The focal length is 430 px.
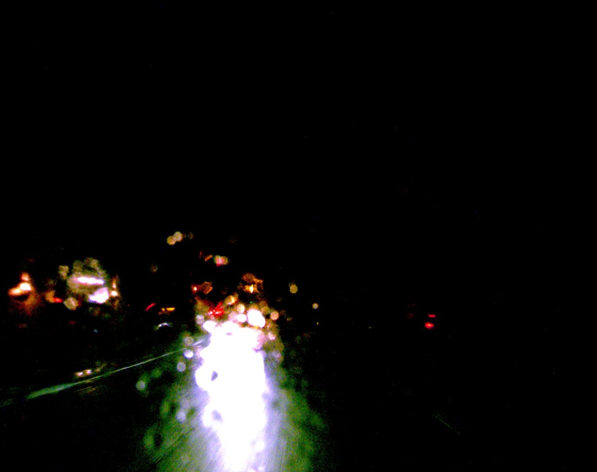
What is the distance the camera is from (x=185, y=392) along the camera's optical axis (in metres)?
8.61

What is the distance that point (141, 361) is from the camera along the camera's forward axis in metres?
15.1

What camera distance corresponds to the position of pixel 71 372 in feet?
41.6

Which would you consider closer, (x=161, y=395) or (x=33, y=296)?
(x=161, y=395)

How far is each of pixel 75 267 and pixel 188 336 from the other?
11313 millimetres

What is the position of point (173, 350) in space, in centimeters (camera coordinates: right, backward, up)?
(-693, -2279, -606)

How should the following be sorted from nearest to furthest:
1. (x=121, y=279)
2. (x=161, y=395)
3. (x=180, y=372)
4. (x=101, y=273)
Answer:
(x=161, y=395) < (x=180, y=372) < (x=101, y=273) < (x=121, y=279)

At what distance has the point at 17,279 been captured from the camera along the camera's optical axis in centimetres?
2814

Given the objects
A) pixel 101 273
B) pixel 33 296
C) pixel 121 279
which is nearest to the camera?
pixel 33 296

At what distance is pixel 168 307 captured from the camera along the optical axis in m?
55.7

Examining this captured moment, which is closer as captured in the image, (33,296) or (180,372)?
(180,372)

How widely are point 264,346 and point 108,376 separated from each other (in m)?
12.2

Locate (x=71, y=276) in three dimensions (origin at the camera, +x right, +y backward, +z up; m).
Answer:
(-17.21, -32.63, -3.04)

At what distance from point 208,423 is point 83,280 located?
104 ft

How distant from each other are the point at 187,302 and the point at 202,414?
22.4 meters

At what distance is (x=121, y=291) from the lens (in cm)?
3843

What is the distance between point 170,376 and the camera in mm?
11437

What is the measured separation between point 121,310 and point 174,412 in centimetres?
3467

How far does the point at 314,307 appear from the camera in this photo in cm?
4447

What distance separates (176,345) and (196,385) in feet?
46.2

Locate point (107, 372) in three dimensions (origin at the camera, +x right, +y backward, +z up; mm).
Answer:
(-5868, -12649, -4036)

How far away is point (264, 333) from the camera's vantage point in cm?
2428

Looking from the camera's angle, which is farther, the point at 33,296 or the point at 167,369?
the point at 33,296
